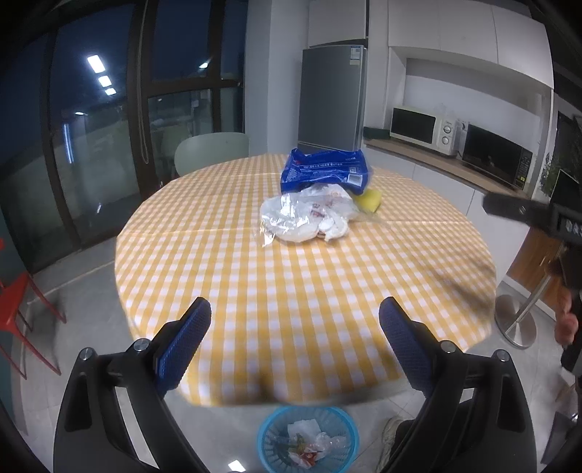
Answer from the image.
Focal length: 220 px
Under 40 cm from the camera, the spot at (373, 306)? yep
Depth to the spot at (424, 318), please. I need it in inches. 8.0 in
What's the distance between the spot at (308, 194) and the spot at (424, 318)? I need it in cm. 23.8 cm
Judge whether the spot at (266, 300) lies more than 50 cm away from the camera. nope
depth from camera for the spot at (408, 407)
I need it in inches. 24.9 in
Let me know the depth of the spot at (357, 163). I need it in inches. 13.7 in
